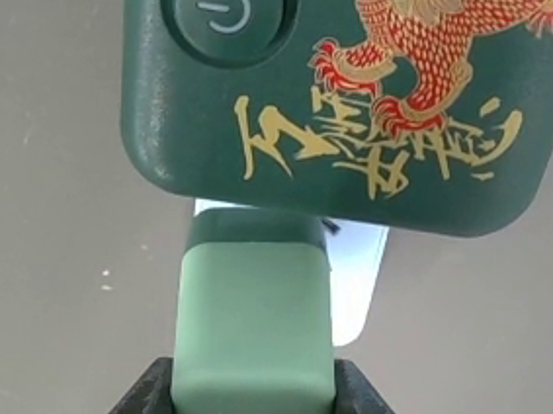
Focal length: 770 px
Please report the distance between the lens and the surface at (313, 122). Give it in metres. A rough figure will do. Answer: About 0.10 meters.
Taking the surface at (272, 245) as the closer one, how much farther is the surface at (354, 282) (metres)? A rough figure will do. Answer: About 0.04 meters.
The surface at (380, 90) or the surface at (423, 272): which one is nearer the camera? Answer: The surface at (380, 90).
